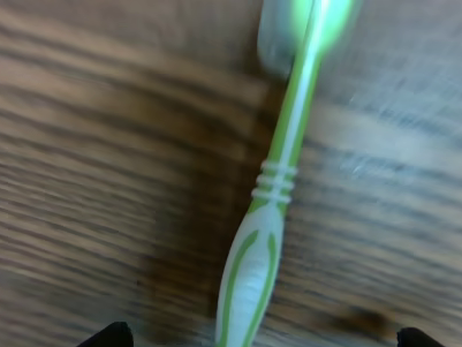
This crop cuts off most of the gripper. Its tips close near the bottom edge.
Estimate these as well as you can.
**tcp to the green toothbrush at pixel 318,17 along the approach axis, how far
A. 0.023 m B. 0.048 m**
A.

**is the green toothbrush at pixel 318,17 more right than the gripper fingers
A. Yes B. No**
A.

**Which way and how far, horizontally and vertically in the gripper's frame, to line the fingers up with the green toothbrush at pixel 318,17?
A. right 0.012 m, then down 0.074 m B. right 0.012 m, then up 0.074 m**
B.

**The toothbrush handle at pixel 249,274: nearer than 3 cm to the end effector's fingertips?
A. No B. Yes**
B.

